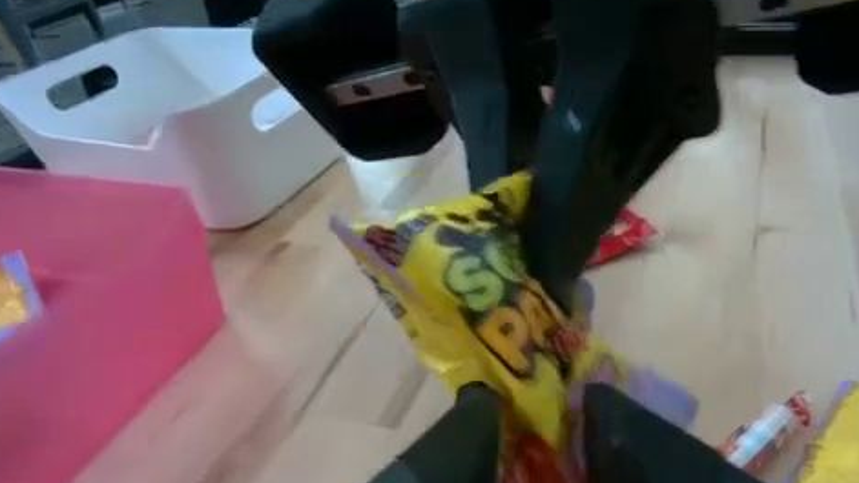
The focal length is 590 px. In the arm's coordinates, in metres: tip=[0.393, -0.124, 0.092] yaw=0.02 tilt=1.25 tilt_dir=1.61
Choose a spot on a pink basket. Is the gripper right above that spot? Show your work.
Pink basket: at (15, 425)
Spot straight below the gripper: (543, 409)
Gap right in the image ≈ -0.180 m
Gap up in the image ≈ 0.060 m (measured in the arm's xy plane; from this camera angle, the point appears below the landing spot)
Image right, in the arm's axes = (cos(yaw), sin(yaw)) = (cos(0.02), sin(0.02)) = (1.000, 0.020)
Image up, in the arm's axes = (-sin(yaw), cos(yaw)) = (-0.020, 1.000)
Move = gap right * image right + gap up * image up = -0.180 * (1.000, 0.020) + 0.060 * (-0.020, 1.000) = (-0.181, 0.056) m
New position = tip + move = (0.393, -0.124) + (-0.181, 0.056) = (0.212, -0.068) m
Distance to move = sqrt((-0.181)^2 + 0.056^2) = 0.189 m
Lined up (within 0.02 m)? 0.189 >= 0.02, so no
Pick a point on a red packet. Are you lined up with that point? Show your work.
Red packet: at (631, 230)
Spot straight below the gripper: (543, 409)
Gap right in the image ≈ 0.062 m
Gap up in the image ≈ 0.197 m
Image right, in the arm's axes = (cos(yaw), sin(yaw)) = (cos(0.02), sin(0.02)) = (1.000, 0.020)
Image up, in the arm's axes = (-sin(yaw), cos(yaw)) = (-0.020, 1.000)
Move = gap right * image right + gap up * image up = 0.062 * (1.000, 0.020) + 0.197 * (-0.020, 1.000) = (0.058, 0.198) m
New position = tip + move = (0.393, -0.124) + (0.058, 0.198) = (0.451, 0.074) m
Distance to move = sqrt(0.058^2 + 0.198^2) = 0.206 m
Lined up (within 0.02 m)? 0.206 >= 0.02, so no
